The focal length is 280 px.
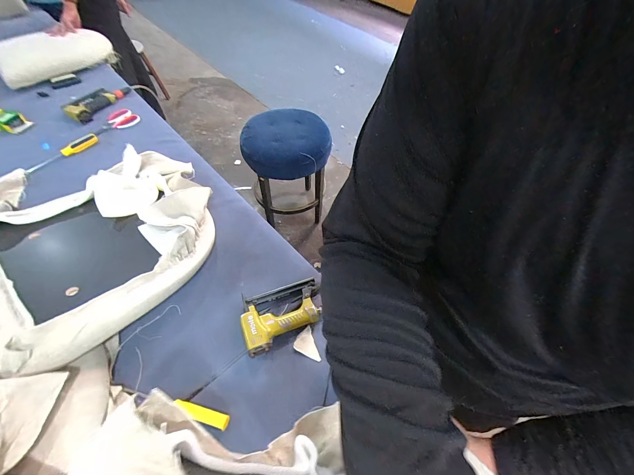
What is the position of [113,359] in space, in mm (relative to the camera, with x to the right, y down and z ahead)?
(-427, 256, 581)

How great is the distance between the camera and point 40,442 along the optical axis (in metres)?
0.442

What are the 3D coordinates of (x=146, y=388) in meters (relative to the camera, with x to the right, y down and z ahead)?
(-0.336, 0.297, 0.546)

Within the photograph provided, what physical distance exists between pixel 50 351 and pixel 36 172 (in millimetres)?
775

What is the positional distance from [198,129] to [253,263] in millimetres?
2039

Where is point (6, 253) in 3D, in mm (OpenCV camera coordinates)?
(-673, 35, 601)

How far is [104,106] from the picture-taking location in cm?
112.1

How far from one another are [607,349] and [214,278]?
0.686 m

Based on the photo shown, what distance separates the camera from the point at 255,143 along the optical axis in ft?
4.284

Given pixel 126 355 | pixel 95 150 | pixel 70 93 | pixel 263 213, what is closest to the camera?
pixel 126 355

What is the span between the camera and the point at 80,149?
97.8 cm

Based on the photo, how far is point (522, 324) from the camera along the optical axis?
9.97 inches

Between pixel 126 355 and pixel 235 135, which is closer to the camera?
pixel 126 355

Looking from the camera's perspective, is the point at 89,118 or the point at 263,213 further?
the point at 263,213

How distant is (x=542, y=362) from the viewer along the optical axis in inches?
10.27

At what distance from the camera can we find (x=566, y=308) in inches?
8.45

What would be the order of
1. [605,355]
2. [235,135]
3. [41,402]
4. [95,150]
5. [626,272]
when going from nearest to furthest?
[626,272], [605,355], [41,402], [95,150], [235,135]

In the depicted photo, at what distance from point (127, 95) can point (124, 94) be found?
12 millimetres

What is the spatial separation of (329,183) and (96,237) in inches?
59.05

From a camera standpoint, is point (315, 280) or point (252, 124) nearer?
point (315, 280)

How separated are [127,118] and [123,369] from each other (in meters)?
0.947

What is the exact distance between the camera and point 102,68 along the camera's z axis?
4.458 ft

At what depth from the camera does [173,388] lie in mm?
556
